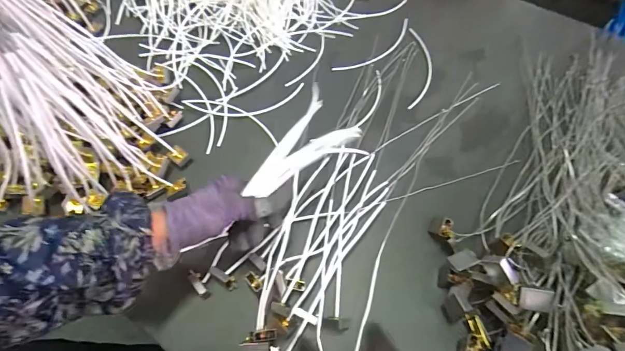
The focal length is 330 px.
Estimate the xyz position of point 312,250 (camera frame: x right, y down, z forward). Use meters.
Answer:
(0.000, 0.108, 0.478)

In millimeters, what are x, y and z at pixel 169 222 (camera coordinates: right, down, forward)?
(-152, 50, 354)

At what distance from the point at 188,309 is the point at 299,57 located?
1.832ft

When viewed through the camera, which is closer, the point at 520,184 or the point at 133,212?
the point at 133,212

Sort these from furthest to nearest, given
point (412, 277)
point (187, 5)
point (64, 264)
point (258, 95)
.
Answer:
point (187, 5) > point (258, 95) > point (412, 277) > point (64, 264)

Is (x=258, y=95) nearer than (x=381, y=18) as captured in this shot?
Yes

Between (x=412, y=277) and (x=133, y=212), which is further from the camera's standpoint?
(x=412, y=277)

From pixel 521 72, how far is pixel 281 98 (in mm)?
466

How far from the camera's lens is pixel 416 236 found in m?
0.506

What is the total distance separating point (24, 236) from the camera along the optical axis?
30.4 centimetres

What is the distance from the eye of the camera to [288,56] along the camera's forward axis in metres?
0.691

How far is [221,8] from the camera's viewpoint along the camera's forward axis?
0.717 meters

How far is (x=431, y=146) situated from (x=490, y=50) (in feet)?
0.942

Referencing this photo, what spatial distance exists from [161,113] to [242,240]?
32.2 cm

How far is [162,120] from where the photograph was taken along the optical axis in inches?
22.62

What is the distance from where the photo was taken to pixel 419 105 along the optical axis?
0.621 metres

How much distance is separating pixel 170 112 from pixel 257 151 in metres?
0.173

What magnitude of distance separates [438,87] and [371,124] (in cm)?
16.3

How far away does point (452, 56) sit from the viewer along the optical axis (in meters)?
0.671

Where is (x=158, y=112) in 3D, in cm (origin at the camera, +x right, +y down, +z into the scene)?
(-27.1, -11.2, 58.7)

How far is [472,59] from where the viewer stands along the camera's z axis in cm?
67.0

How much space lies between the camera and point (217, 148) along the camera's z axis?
1.927ft

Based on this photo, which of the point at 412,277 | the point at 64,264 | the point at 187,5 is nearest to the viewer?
the point at 64,264
